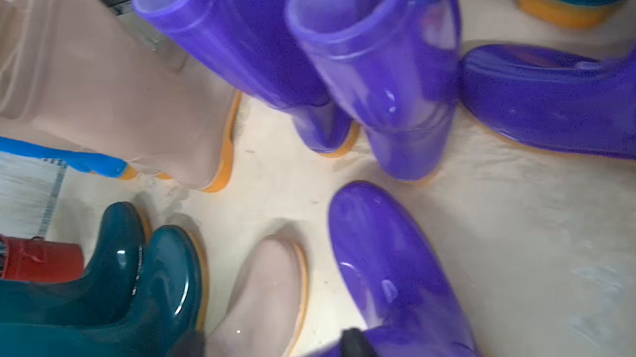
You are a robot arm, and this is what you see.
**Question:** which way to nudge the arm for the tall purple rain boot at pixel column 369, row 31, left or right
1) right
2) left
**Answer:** 1)

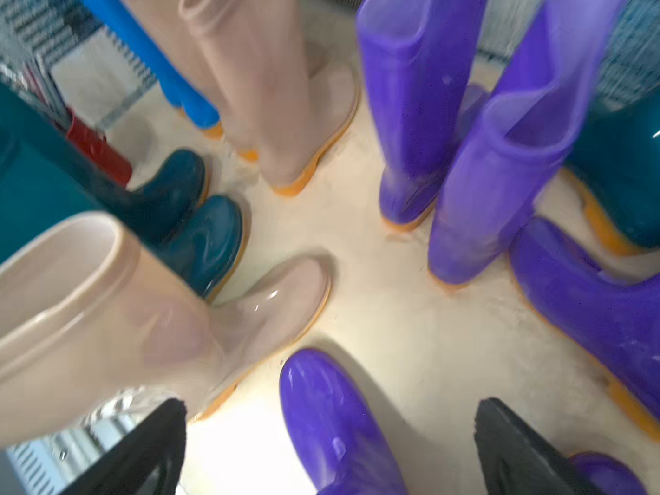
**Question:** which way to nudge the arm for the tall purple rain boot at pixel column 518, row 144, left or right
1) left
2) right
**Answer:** 2)

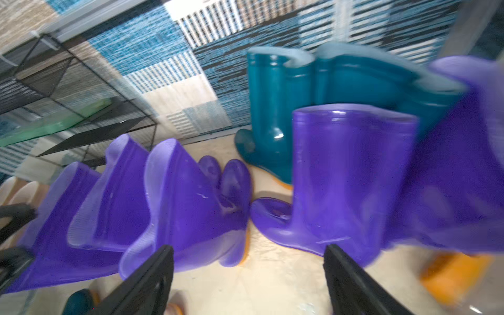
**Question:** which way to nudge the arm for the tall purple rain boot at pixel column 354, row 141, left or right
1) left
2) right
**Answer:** 2)

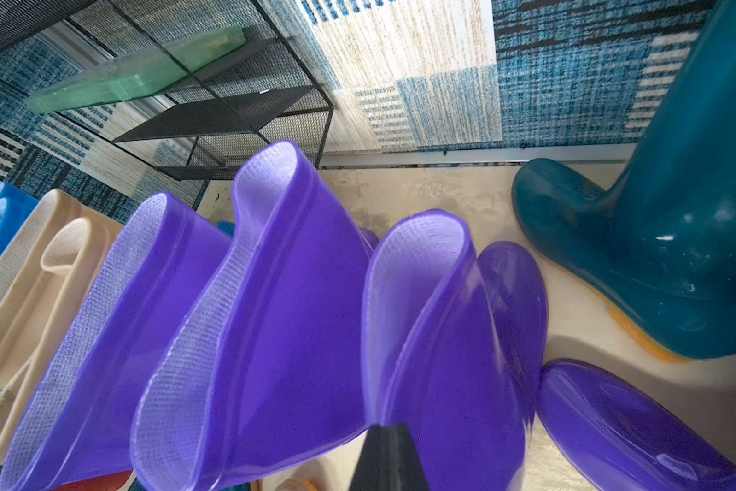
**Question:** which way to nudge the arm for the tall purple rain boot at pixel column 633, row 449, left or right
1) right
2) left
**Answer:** 1)

